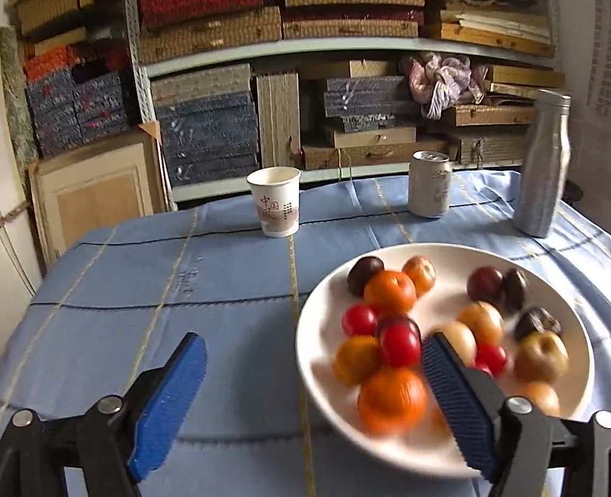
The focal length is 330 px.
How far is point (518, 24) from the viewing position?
0.998 metres

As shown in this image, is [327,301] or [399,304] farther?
[327,301]

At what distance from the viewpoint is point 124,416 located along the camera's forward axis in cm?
6.9

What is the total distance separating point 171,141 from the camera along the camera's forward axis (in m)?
1.188

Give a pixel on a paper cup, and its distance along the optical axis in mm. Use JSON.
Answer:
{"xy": [273, 201], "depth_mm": 429}

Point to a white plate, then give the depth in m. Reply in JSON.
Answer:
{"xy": [314, 328], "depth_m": 0.268}

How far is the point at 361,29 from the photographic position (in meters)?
1.037

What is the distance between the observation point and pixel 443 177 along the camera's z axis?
432mm

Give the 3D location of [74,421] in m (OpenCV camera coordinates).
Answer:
(-0.063, 0.046, 0.065)

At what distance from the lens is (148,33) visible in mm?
937

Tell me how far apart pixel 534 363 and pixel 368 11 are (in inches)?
51.30

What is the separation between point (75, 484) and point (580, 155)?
1936 millimetres

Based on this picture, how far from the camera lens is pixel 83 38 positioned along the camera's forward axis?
1008 millimetres

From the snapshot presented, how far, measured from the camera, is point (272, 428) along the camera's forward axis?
21.9cm

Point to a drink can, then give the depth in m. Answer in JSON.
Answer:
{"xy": [430, 184], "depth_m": 0.440}

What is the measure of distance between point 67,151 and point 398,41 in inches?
55.62

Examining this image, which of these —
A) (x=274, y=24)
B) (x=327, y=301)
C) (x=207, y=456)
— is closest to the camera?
(x=207, y=456)

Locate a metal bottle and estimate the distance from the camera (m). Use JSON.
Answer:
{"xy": [542, 163], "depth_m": 0.357}

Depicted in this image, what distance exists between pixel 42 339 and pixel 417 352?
1.301 ft

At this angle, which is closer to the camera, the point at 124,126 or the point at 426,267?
the point at 426,267

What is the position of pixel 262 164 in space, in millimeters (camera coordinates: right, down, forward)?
(-174, -336, 1309)
